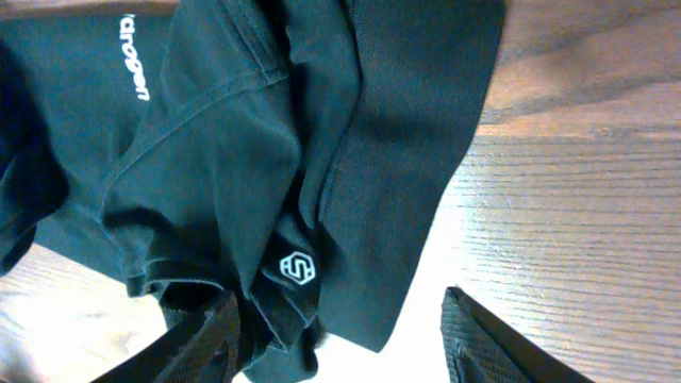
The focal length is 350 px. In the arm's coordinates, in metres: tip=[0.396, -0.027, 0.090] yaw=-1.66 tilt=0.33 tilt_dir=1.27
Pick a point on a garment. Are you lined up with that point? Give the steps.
Garment: pixel (259, 180)
Where the gripper would land: (396, 195)
Error right in the picture ≈ -0.070 m
Error up in the picture ≈ 0.006 m
Picture right, in the arm's axes = (cos(yaw), sin(yaw)) = (cos(-1.66), sin(-1.66)) = (-0.089, -0.996)
Picture up, in the arm's axes = (-sin(yaw), cos(yaw)) = (0.996, -0.089)
Move = error right × picture right + error up × picture up = -0.070 × (-0.089, -0.996) + 0.006 × (0.996, -0.089) = (0.012, 0.069) m
Goal = tip + move = (0.396, -0.027) + (0.012, 0.069) = (0.408, 0.042) m
Length of the move = √(0.012² + 0.069²) = 0.070 m
Lined up (within 0.02 m)? 0.070 ≥ 0.02, so no
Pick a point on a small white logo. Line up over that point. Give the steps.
Small white logo: pixel (296, 265)
Where the gripper would land: (396, 195)
Error right in the picture ≈ -0.046 m
Error up in the picture ≈ -0.036 m
Picture right, in the arm's axes = (cos(yaw), sin(yaw)) = (cos(-1.66), sin(-1.66)) = (-0.089, -0.996)
Picture up, in the arm's axes = (-sin(yaw), cos(yaw)) = (0.996, -0.089)
Move = error right × picture right + error up × picture up = -0.046 × (-0.089, -0.996) + (-0.036) × (0.996, -0.089) = (-0.032, 0.049) m
Goal = tip + move = (0.396, -0.027) + (-0.032, 0.049) = (0.364, 0.022) m
Length of the move = √((-0.032)² + 0.049²) = 0.059 m
Lined up to begin with (within 0.02 m)? 0.059 ≥ 0.02, so no
